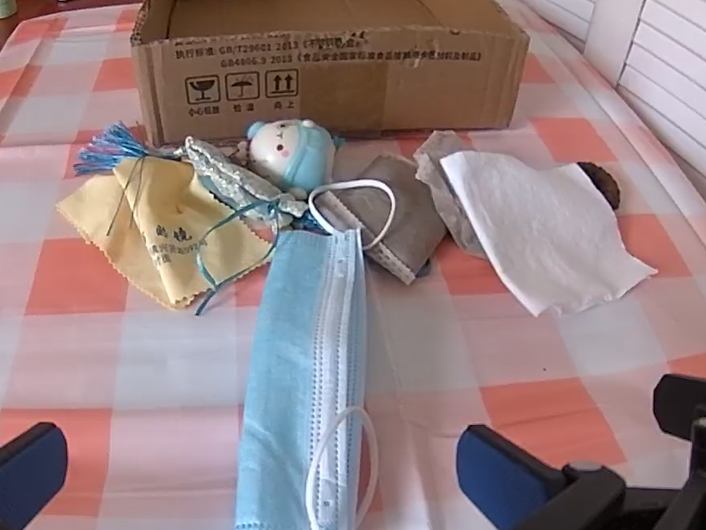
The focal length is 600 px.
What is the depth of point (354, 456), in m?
0.221
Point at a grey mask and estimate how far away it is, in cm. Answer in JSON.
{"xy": [414, 211], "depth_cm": 31.8}
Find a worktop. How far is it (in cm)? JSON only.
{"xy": [111, 359], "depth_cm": 27.7}
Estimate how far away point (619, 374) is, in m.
0.259
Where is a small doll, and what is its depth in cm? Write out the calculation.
Position in the image: (295, 149)
Opposite edges: (247, 157), (334, 157)
Apparent span = 334 − 247 = 87 px
Physical span ≈ 4.8 cm
Depth = focal length × physical span ÷ apparent span = 600 × 4.8 ÷ 87 = 33.1 cm
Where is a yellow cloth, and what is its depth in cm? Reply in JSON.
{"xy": [158, 230], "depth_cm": 30.7}
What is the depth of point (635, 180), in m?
0.362
